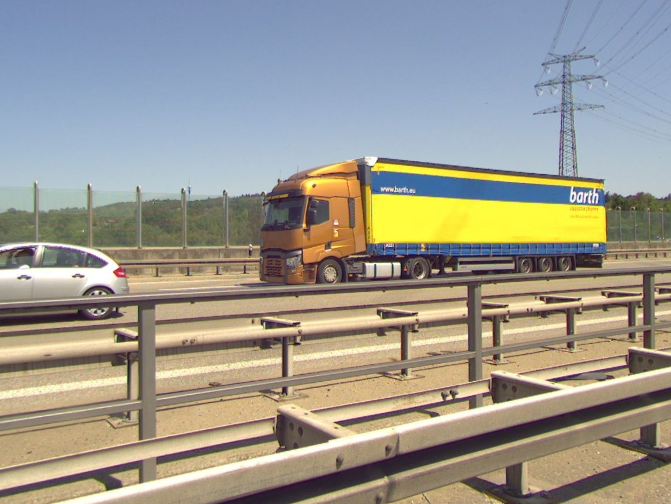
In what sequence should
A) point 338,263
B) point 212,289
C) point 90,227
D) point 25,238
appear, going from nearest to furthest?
1. point 212,289
2. point 338,263
3. point 25,238
4. point 90,227

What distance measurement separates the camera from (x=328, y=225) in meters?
18.9

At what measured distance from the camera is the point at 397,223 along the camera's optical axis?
19835mm

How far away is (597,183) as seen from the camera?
27.0 meters

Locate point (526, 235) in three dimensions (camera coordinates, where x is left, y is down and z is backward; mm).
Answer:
(-7664, -651, -24214)

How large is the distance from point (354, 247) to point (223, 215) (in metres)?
9.10

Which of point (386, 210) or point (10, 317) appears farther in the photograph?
point (386, 210)

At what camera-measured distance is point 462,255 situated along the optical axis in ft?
74.8

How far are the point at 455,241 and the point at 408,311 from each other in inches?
636

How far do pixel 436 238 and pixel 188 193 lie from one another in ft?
35.4

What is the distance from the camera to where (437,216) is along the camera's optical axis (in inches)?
827

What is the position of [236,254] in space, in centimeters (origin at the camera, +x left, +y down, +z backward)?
(425, 9, -2450)

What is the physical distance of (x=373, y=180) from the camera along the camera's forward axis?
19484mm

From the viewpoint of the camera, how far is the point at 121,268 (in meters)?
10.7

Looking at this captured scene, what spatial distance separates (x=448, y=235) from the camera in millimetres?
21534

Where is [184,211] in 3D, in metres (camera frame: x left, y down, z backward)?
(6.51, -1.64, -24.29)

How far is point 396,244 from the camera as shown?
65.0 feet

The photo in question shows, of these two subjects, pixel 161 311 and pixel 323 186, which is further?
pixel 323 186

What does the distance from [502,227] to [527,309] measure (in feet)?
53.7

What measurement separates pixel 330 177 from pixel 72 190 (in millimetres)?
10294

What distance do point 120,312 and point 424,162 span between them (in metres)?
12.8

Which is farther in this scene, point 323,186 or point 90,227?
point 90,227

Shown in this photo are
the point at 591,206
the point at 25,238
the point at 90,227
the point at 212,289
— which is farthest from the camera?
the point at 591,206
